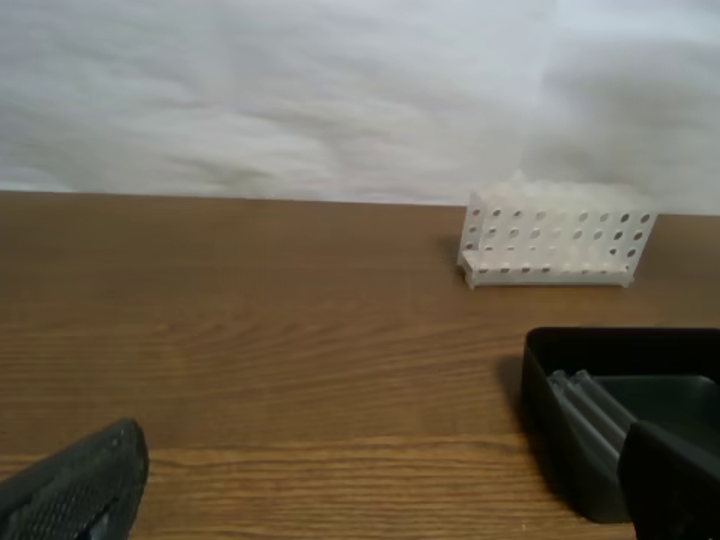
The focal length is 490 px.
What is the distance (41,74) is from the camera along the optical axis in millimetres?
538

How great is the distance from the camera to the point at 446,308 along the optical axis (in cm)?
44.4

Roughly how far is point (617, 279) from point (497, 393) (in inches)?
9.35

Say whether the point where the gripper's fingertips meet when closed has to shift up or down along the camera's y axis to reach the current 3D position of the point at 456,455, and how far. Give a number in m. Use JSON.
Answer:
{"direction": "down", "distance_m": 0.081}

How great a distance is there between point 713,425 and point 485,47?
44.1 cm

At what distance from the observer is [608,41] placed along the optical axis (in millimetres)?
556

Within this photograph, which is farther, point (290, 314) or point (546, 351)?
point (290, 314)

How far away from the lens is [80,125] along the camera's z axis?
568mm

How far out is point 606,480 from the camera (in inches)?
9.86

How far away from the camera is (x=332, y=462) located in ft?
0.964

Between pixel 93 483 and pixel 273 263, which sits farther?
pixel 273 263

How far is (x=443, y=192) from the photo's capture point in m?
0.644

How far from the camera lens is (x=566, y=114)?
599 millimetres

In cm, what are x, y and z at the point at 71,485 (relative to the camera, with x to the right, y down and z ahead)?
(-4.5, 3.4, 7.7)

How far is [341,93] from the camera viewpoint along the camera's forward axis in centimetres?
56.9

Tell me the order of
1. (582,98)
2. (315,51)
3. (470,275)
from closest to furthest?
(470,275), (315,51), (582,98)

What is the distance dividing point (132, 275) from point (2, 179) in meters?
0.282

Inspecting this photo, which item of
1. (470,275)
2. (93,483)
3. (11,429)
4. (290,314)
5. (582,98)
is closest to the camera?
(93,483)

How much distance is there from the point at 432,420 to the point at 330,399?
0.071 meters

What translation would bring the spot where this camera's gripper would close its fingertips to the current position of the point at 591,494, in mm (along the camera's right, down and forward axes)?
(124, 88, 164)

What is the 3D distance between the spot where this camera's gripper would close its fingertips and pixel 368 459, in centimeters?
21.6

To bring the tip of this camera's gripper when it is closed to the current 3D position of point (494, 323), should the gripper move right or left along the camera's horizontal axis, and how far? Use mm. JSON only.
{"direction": "right", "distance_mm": 116}

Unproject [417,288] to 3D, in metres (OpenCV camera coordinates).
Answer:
(0.057, 0.018, 0.469)

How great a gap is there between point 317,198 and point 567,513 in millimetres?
466

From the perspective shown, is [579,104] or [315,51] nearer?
[315,51]

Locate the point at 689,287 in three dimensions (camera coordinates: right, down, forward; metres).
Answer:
(0.357, 0.019, 0.507)

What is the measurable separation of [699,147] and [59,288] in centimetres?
77.3
